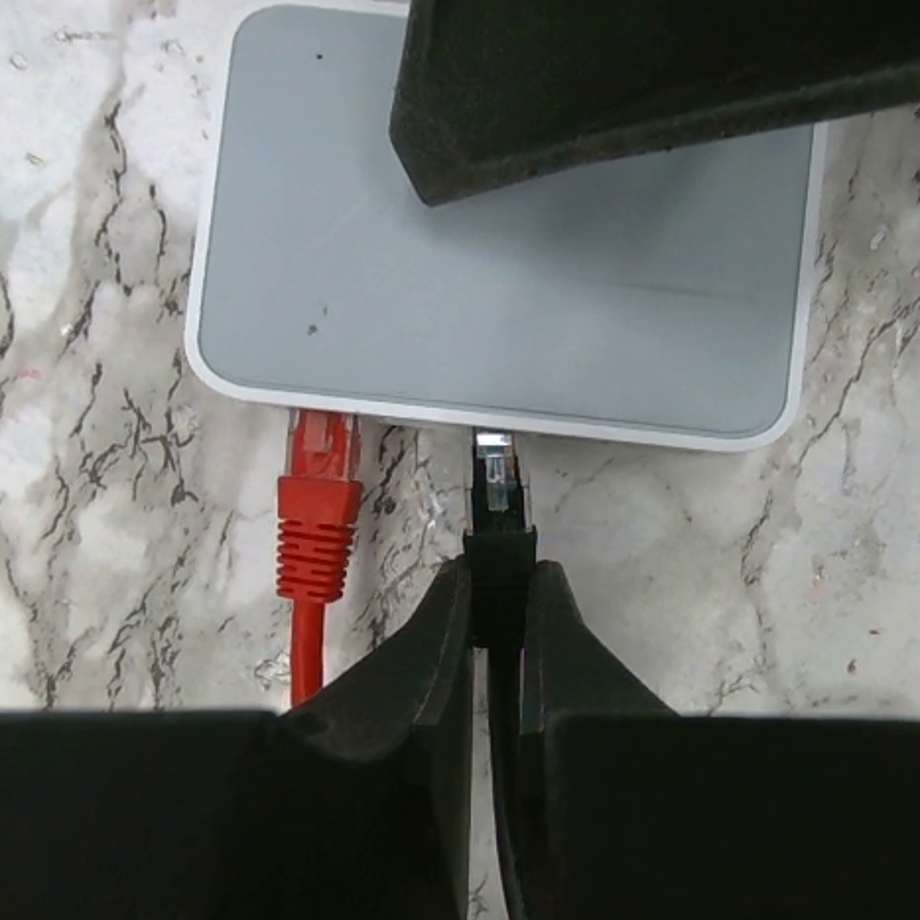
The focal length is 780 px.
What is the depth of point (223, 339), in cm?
13.1
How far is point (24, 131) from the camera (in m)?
0.154
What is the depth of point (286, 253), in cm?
13.0
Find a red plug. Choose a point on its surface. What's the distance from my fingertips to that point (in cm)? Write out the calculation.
Where the fingertips would meet: pixel (507, 580), depth ≈ 14.9 cm
Red plug: pixel (320, 491), depth ≈ 13.6 cm
Ahead = object depth - fingertip depth = 13.6 - 14.9 = -1.3 cm
Right of the fingertips ≈ -3.3 cm
Down from the fingertips ≈ -1.7 cm
Distance = √(ahead² + right² + down²) = √((-1.3)² + (-3.3)² + (-1.7)²) = 3.9 cm
